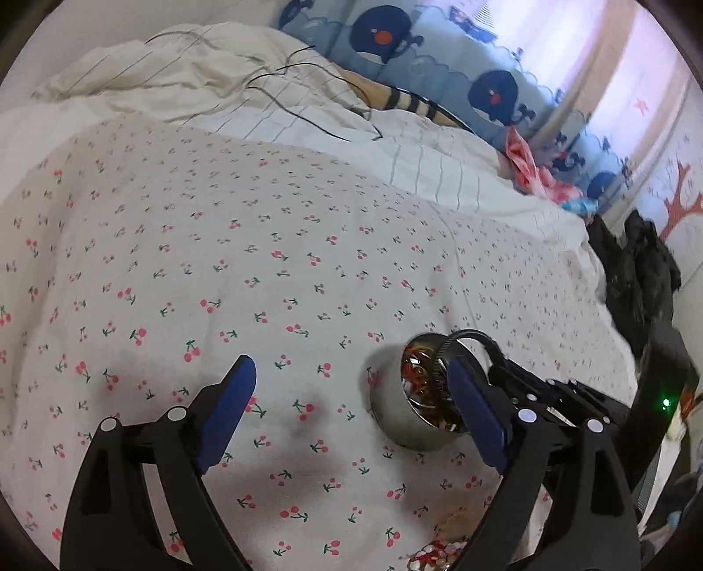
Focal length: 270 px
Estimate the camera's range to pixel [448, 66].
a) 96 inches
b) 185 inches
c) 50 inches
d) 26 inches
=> d)
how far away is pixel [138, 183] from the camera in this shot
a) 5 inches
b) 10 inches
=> b)
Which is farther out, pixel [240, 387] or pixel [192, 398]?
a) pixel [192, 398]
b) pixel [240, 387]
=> a)
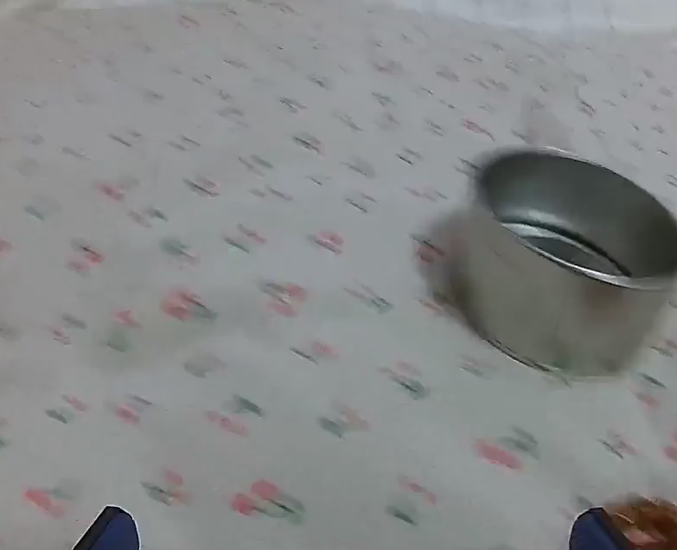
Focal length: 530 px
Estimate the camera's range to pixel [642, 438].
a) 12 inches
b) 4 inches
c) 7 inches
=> c)
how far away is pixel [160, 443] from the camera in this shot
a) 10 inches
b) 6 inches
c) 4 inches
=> b)
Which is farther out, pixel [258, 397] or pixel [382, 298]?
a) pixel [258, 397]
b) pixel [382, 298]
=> b)
